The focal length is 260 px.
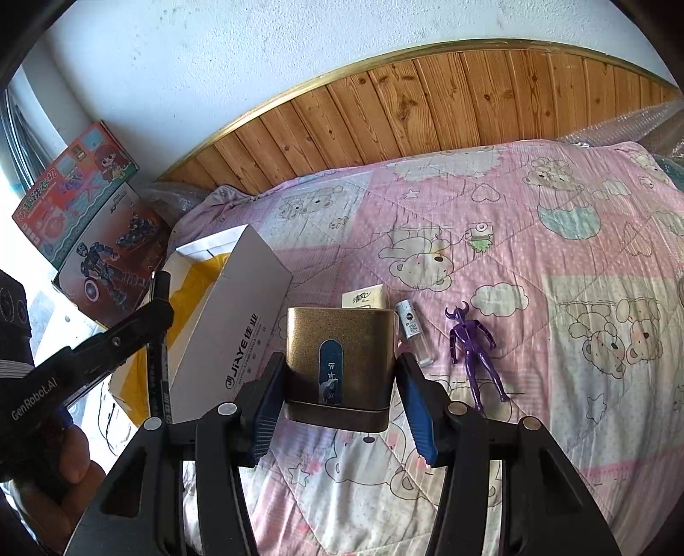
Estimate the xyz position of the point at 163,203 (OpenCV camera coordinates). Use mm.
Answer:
(-619, -300, 727)

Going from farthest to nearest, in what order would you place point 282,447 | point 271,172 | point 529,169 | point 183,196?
point 183,196
point 271,172
point 529,169
point 282,447

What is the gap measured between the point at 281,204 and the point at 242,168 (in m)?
0.19

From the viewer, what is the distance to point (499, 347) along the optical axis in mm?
226

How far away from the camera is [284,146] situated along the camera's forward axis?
563 millimetres

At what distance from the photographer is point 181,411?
22.0cm

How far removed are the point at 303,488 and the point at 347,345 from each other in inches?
8.89

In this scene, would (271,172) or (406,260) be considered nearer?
(406,260)

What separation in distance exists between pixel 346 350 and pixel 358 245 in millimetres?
318

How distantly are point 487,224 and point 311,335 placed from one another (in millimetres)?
321

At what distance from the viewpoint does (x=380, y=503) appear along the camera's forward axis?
7.25 inches

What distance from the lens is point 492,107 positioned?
0.36m

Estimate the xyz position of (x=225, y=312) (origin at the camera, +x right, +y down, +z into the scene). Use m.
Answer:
(-0.139, 0.026, 0.294)

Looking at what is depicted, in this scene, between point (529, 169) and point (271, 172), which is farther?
point (271, 172)

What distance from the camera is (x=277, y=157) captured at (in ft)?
1.95

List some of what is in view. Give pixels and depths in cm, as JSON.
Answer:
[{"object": "small vial", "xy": [413, 332], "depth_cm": 27.2}, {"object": "tissue pack", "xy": [366, 297], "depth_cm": 30.6}, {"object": "pink bed quilt", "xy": [556, 257], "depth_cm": 24.4}, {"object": "gold tin", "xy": [339, 364], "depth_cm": 10.0}]

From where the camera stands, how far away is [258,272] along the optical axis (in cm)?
35.4

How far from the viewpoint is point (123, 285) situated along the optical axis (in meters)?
0.65
